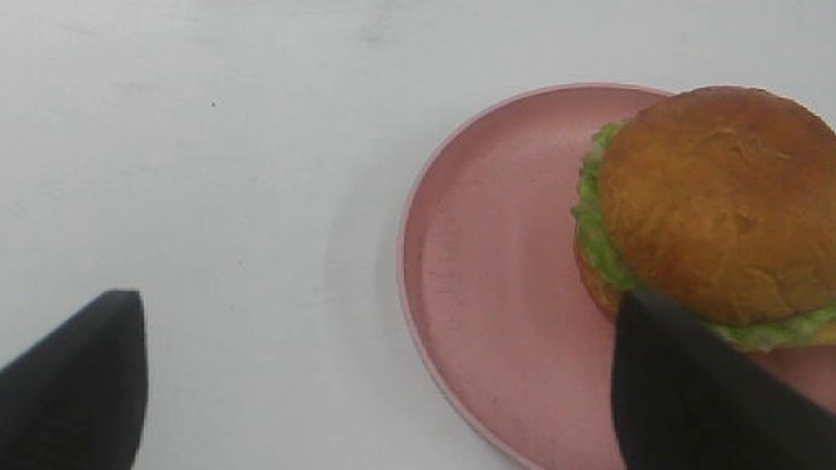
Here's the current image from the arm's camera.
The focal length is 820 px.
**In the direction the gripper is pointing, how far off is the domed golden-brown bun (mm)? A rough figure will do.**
About 169 millimetres.

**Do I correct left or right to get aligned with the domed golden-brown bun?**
Right.

